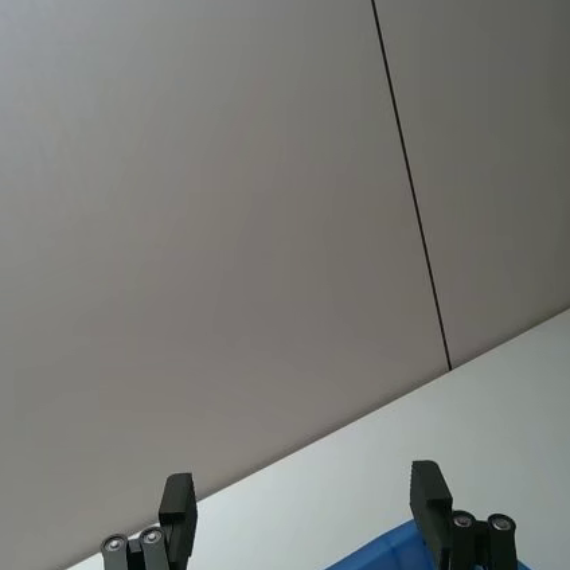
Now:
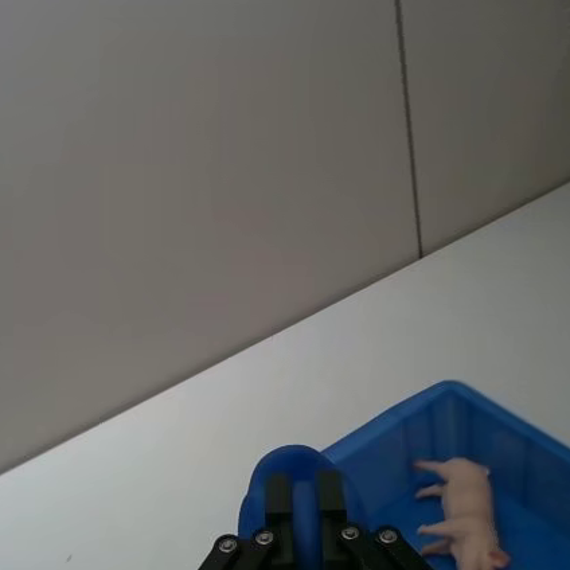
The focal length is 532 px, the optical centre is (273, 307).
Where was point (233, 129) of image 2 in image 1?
[248, 262]
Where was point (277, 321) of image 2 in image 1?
[300, 437]
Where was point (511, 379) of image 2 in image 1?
[528, 505]
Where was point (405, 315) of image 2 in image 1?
[426, 432]
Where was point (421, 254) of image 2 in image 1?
[449, 366]
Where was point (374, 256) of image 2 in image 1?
[398, 370]
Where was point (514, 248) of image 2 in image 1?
[544, 359]
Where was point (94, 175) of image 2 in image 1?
[122, 308]
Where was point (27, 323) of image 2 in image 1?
[60, 441]
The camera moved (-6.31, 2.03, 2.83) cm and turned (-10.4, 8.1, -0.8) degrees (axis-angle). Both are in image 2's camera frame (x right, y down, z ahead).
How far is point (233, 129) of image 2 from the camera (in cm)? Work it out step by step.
Match in image 1: (248, 262)
Lens distortion: small
Corrected for the turn = (248, 262) rotated by (10.4, -8.1, 0.8) degrees = (171, 159)
Parallax in x = 171 − 233 = -62 px
Pixels from centre = 171 − 273 = -102 px
Depth = (focal length × move right − pixels from centre × move ahead) ÷ parallax = (532 × (-6.31) − (-102) × 2.83) ÷ (-62) = (-3356.92 − (-288.66)) ÷ (-62) = -3068.26 ÷ (-62) = 49.5 cm
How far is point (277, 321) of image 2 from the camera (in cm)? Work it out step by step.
Match in image 1: (300, 437)
Lens distortion: small
Corrected for the turn = (300, 437) rotated by (10.4, -8.1, 0.8) degrees = (224, 338)
Parallax in x = 224 − 277 = -53 px
Pixels from centre = 224 − 273 = -49 px
Depth = (focal length × move right − pixels from centre × move ahead) ÷ parallax = (532 × (-6.31) − (-49) × 2.83) ÷ (-53) = (-3356.92 − (-138.67)) ÷ (-53) = -3218.25 ÷ (-53) = 60.7 cm
